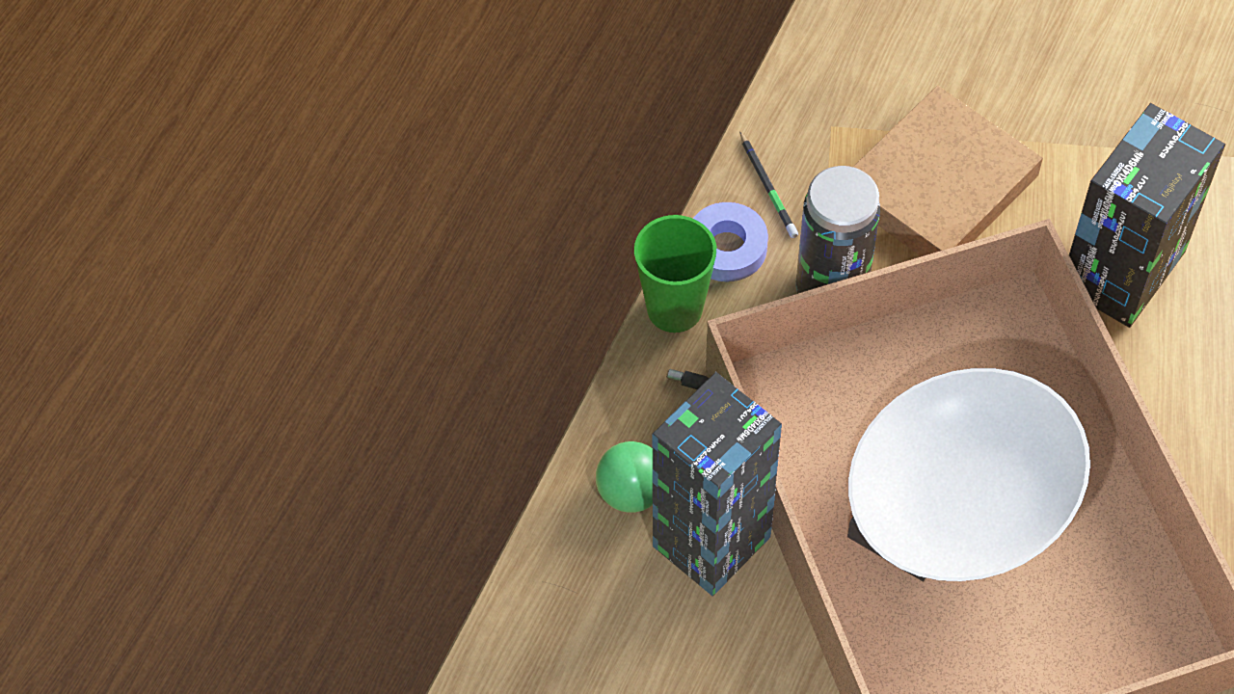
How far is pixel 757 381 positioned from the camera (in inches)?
74.99

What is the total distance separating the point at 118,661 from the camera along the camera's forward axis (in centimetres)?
259.2

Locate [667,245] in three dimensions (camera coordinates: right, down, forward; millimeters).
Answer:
(42, -84, 1906)

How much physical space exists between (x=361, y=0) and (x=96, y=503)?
0.789 metres

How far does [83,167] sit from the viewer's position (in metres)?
2.930

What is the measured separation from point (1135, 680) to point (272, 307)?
1371mm

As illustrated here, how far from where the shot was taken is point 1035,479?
5.853ft

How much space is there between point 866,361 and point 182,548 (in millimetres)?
1056

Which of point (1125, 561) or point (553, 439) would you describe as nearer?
point (1125, 561)

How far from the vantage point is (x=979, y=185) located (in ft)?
6.452

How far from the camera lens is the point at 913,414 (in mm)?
1832

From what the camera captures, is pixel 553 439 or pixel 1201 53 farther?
pixel 553 439

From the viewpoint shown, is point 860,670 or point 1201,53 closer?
point 860,670

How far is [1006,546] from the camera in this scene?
1.758 metres

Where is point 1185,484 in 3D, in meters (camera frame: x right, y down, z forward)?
(0.439, 0.106, 1.771)

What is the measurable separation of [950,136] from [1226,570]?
46.9 cm

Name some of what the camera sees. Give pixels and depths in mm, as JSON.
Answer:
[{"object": "bowl", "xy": [969, 474], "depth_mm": 1806}, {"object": "box", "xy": [1142, 211], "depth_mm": 1795}]

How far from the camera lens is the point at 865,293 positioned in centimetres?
188.8
